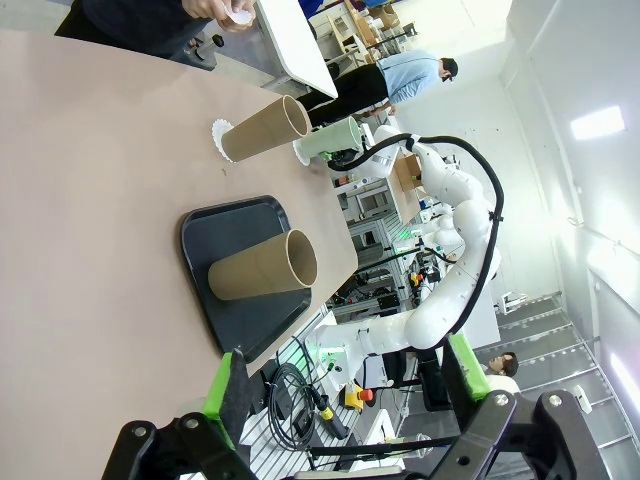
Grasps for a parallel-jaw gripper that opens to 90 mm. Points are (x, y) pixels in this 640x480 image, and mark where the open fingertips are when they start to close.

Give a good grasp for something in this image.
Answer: [[272, 234], [289, 294]]

